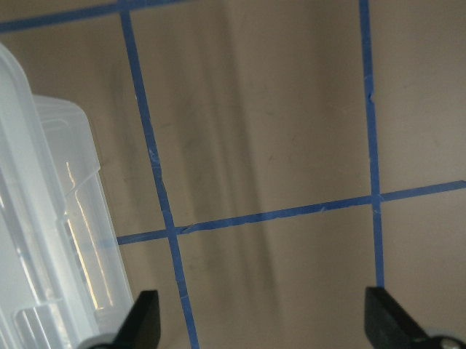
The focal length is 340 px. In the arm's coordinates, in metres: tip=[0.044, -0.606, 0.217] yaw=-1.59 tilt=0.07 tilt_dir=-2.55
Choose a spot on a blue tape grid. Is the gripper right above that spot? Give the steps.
Blue tape grid: pixel (178, 230)
Spot straight below the gripper: (237, 193)
Offset right in the picture ≈ -0.068 m
Offset up in the picture ≈ -0.042 m
Picture right, in the arm's axes = (cos(yaw), sin(yaw)) = (cos(-1.59), sin(-1.59)) = (-0.019, -1.000)
Picture up, in the arm's axes = (-sin(yaw), cos(yaw)) = (1.000, -0.019)
Move = offset right × picture right + offset up × picture up = -0.068 × (-0.019, -1.000) + (-0.042) × (1.000, -0.019) = (-0.041, 0.069) m
New position = tip + move = (0.044, -0.606) + (-0.041, 0.069) = (0.003, -0.537) m
Length of the move = √((-0.041)² + 0.069²) = 0.080 m
Lined up (within 0.02 m)? 0.080 ≥ 0.02, so no
